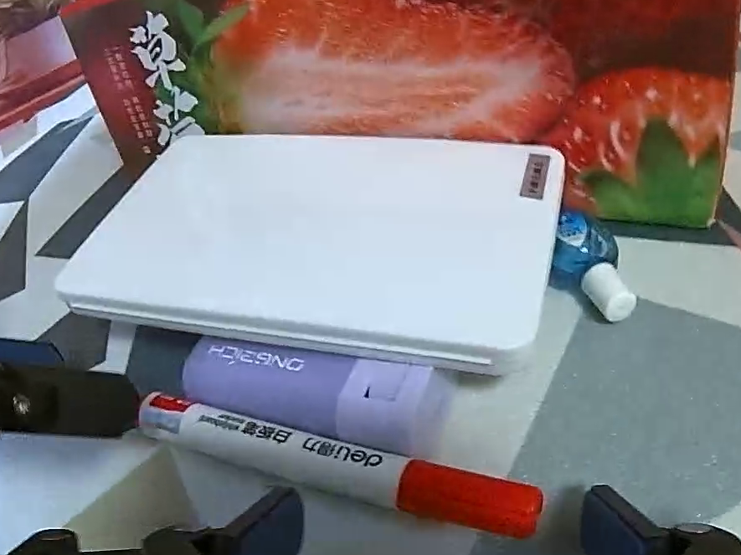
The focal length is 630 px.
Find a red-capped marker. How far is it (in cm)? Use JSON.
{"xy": [337, 459], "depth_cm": 17.5}
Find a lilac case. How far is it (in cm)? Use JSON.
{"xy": [312, 387], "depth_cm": 18.6}
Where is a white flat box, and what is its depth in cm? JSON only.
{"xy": [321, 244], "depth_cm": 20.3}
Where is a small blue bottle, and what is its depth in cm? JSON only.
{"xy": [593, 257], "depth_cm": 22.0}
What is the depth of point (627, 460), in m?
0.178
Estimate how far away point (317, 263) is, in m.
0.197
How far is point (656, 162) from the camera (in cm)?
22.6
